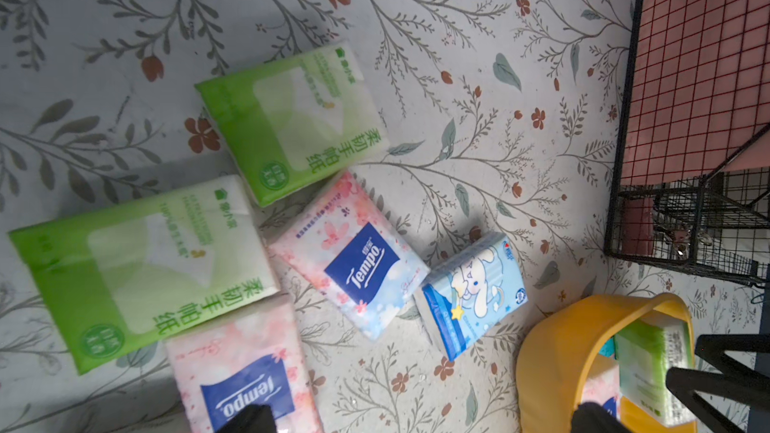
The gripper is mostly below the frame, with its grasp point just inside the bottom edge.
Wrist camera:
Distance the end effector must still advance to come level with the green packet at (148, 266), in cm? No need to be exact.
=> 4 centimetres.
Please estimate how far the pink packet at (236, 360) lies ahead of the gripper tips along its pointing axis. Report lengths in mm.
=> 39 millimetres.
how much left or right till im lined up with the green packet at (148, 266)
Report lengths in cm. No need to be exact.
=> 10 centimetres to the left.
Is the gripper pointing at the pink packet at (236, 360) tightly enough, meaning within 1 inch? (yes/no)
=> No.
